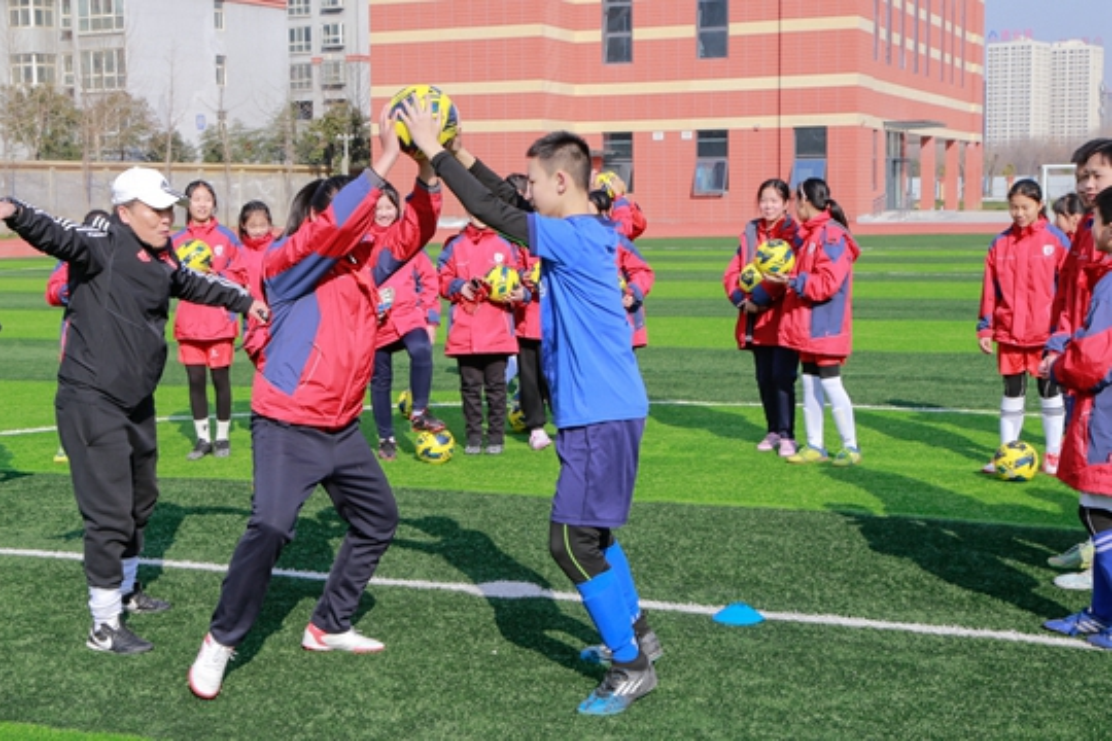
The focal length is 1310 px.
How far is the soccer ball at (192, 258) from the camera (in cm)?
1028.9
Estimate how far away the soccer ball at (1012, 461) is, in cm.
950.8
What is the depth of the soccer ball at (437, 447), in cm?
1057.8
